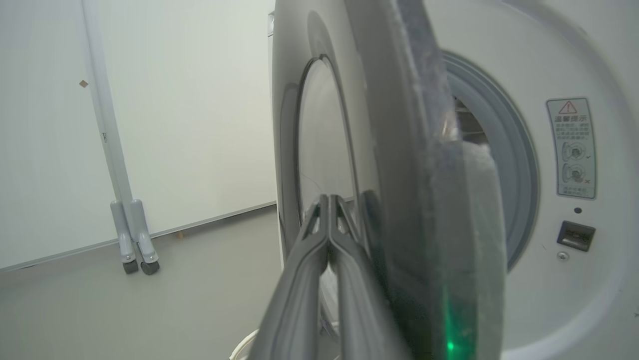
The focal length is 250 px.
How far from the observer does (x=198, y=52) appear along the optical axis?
3.029 ft

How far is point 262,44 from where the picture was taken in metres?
1.055

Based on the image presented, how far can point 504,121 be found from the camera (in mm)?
196

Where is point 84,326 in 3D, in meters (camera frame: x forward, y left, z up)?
(0.628, 0.627, -0.398)

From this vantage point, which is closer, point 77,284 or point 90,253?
point 77,284

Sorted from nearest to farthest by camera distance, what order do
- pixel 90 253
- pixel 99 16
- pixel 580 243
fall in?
pixel 580 243
pixel 99 16
pixel 90 253

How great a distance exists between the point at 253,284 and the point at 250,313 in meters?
0.117

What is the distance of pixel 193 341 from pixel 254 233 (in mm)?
534

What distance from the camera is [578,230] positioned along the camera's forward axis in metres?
0.173

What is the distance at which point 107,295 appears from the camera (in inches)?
29.40

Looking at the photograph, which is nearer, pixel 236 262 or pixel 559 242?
pixel 559 242

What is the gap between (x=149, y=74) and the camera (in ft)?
2.808

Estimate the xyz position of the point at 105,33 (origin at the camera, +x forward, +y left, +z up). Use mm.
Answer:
(756, 682, 468)

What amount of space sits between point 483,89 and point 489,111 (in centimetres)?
1.9

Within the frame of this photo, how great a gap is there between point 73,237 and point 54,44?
65.2cm

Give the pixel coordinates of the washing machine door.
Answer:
(399, 150)

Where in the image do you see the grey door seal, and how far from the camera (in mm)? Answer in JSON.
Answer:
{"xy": [519, 165], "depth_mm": 196}

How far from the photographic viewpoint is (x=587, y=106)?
0.156 m

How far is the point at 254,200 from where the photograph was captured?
125.2cm
